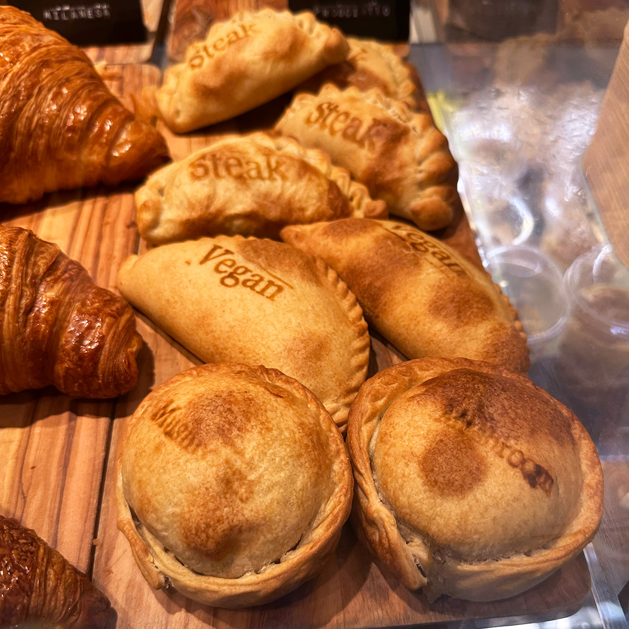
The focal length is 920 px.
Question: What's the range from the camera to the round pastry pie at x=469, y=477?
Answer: 344mm

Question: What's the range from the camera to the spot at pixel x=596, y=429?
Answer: 401mm

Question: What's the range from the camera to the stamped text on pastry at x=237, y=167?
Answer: 473mm

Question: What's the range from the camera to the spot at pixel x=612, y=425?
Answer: 396mm

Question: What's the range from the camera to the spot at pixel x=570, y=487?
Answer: 354mm

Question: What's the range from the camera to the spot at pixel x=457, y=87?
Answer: 598mm

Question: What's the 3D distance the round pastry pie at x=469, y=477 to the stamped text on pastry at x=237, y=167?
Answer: 211mm

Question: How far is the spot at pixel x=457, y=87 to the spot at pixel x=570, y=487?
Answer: 324mm

